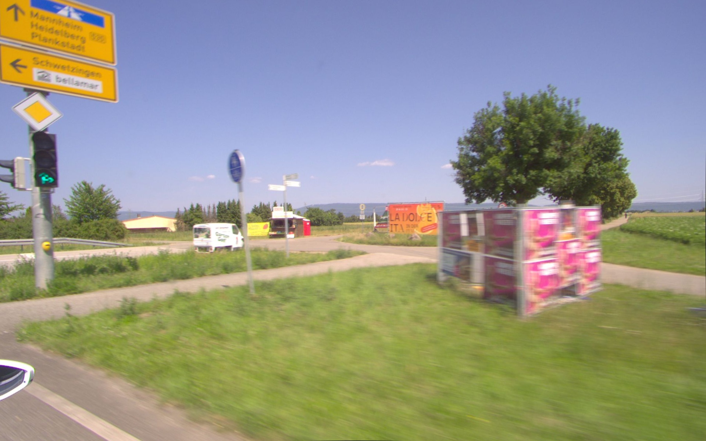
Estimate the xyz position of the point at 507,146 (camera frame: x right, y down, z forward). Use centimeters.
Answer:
(1185, -597, 2772)

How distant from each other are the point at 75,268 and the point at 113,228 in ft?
93.1

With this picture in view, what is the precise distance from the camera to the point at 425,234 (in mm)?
28691

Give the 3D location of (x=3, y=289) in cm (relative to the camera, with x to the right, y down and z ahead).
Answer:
(-789, 136, 813)

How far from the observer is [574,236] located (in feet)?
23.2

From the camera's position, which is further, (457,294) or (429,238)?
(429,238)

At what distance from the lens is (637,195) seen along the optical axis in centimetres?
7498

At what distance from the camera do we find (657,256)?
1392cm

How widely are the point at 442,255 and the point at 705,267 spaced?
9.17 m

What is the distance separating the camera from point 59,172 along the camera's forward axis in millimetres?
7839

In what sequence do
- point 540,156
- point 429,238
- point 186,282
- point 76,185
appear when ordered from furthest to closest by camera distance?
point 76,185, point 540,156, point 429,238, point 186,282

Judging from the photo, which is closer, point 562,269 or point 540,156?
point 562,269

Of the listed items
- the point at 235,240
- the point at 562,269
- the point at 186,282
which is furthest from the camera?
the point at 235,240

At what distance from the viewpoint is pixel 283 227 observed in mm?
41247

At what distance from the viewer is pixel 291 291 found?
7.18m

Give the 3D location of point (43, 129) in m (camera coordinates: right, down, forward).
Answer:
(-6.75, -2.04, 7.87)

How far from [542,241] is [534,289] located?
0.82 m

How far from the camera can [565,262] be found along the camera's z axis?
676 centimetres

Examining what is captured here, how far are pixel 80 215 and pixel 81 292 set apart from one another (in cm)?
3436

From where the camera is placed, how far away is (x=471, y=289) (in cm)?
813

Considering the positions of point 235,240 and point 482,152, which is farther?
point 482,152

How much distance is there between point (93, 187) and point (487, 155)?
37159 millimetres

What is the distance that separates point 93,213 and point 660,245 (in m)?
45.1
